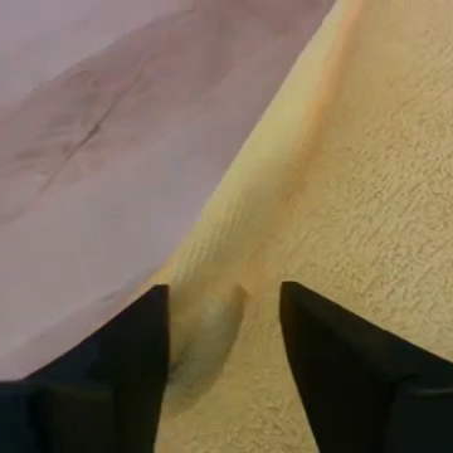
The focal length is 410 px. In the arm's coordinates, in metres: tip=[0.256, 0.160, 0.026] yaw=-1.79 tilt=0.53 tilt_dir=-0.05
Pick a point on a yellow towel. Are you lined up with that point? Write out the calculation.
Yellow towel: at (398, 196)
Where the gripper would land: (223, 302)
Offset right in the image: about 0.061 m
Offset up in the image: about 0.036 m
Image right, in the arm's axes = (cos(yaw), sin(yaw)) = (cos(-1.79), sin(-1.79)) = (-0.217, -0.976)
Image up, in the arm's axes = (-sin(yaw), cos(yaw)) = (0.976, -0.217)
Move = offset right * image right + offset up * image up = 0.061 * (-0.217, -0.976) + 0.036 * (0.976, -0.217) = (0.022, -0.067) m
Goal = tip + move = (0.256, 0.160) + (0.022, -0.067) = (0.278, 0.093) m
Distance to move = sqrt(0.022^2 + (-0.067)^2) = 0.071 m
Lined up (within 0.02 m)? 0.071 >= 0.02, so no
